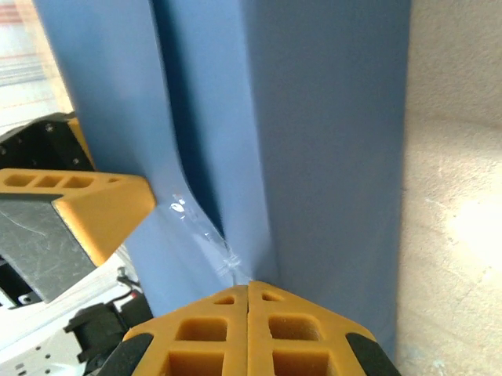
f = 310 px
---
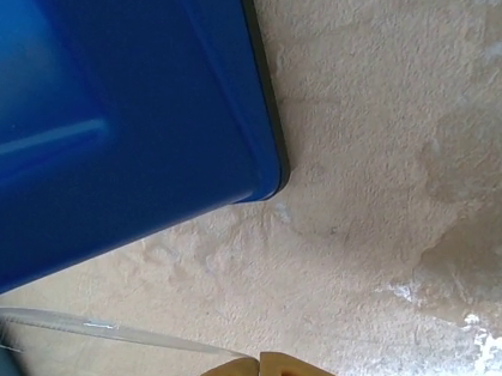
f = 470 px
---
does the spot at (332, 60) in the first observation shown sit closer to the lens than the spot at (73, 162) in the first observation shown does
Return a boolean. True
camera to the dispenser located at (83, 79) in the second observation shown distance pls 6.7cm
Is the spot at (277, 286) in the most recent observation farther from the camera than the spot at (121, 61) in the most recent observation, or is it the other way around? The spot at (277, 286) in the most recent observation
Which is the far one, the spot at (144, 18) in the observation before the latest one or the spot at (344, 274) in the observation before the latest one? The spot at (344, 274) in the observation before the latest one
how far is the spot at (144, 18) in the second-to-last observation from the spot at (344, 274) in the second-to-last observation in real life 9.6cm
